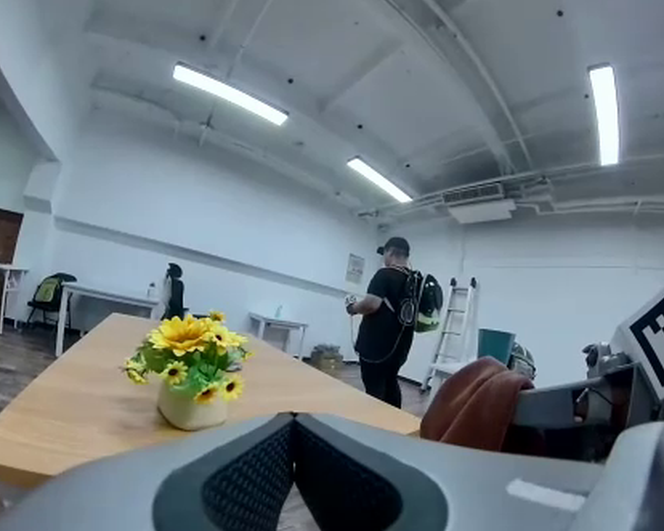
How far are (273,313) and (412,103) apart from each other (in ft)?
11.623

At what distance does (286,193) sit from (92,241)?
299.0 cm

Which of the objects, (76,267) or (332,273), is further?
(332,273)

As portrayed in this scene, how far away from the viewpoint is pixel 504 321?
328.0 centimetres

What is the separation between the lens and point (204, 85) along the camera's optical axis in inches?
73.13

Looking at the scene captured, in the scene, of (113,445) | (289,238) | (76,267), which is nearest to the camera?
(113,445)

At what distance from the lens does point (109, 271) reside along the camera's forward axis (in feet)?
7.802

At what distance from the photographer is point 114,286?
2.406 m

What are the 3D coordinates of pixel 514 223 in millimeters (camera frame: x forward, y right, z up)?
(3541, 2925, 719)

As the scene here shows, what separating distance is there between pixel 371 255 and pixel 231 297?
9.920 ft

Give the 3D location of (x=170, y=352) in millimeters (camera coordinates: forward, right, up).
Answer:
(275, -222, -118)

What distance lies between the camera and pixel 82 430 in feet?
0.536

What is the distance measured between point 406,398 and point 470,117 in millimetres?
3757

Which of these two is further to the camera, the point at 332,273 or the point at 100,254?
the point at 332,273

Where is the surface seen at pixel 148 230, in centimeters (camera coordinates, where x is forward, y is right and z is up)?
(266.8, -240.2, 53.5)

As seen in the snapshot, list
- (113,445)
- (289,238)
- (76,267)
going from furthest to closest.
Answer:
(289,238) → (76,267) → (113,445)

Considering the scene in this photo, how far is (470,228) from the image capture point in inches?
160.12

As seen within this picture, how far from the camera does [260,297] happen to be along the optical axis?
3.700 meters

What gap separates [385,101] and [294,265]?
2.718m

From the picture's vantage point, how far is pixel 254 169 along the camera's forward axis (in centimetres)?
361.2

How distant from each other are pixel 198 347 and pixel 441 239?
4.715m

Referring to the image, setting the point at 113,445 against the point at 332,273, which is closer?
the point at 113,445

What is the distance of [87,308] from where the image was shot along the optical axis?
2.130 metres
